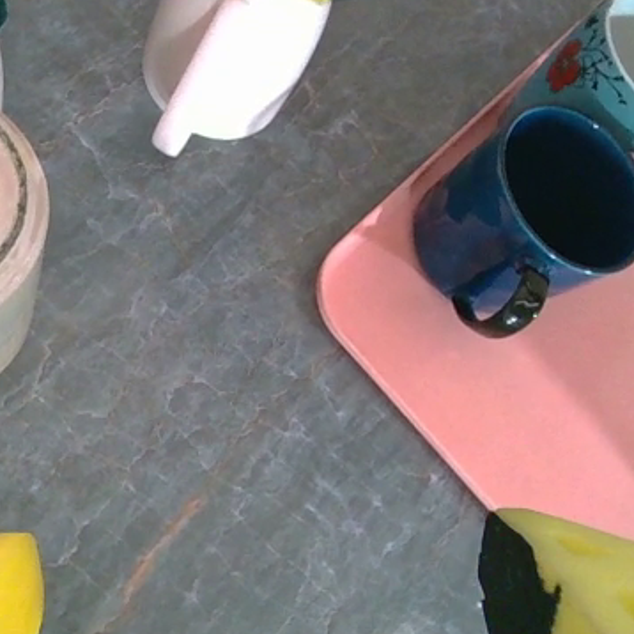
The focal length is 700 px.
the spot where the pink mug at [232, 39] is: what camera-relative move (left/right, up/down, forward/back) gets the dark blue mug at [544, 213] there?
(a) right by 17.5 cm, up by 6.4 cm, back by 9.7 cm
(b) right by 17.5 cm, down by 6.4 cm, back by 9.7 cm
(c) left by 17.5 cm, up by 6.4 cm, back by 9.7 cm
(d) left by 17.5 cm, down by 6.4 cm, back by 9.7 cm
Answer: c
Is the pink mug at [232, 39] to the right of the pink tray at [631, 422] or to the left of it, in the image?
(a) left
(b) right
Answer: a
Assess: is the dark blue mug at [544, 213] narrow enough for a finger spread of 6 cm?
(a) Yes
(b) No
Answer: b
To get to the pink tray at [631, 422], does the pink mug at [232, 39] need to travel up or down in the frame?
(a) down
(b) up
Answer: a
